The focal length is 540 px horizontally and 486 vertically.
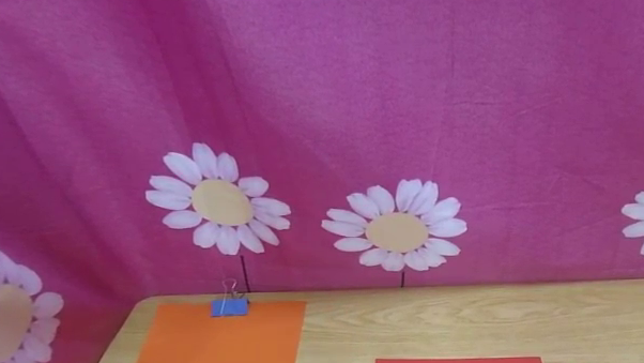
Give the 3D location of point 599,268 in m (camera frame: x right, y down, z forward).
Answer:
(0.402, 0.139, 0.714)

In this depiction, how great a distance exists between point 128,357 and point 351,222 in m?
0.354

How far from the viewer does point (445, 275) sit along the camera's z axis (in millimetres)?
748

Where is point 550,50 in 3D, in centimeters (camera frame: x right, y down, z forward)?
(24.4, -15.6, 55.7)

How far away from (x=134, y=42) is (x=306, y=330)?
43.4 centimetres

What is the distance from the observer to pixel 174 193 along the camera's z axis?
2.370 ft

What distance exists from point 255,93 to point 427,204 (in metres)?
0.243

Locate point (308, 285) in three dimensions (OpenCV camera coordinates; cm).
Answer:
(-1.9, 17.3, 80.4)

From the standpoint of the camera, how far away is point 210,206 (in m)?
0.735

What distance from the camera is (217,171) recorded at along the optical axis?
0.700 m

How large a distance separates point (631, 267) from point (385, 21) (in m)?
0.516

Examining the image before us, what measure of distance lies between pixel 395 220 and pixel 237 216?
0.212m

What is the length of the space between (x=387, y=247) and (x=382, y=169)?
0.461ft

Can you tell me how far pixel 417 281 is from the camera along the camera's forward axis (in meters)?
0.762

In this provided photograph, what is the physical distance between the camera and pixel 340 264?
2.483 feet

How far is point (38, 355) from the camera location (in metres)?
0.587

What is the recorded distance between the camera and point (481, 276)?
745 millimetres

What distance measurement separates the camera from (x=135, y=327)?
30.93 inches
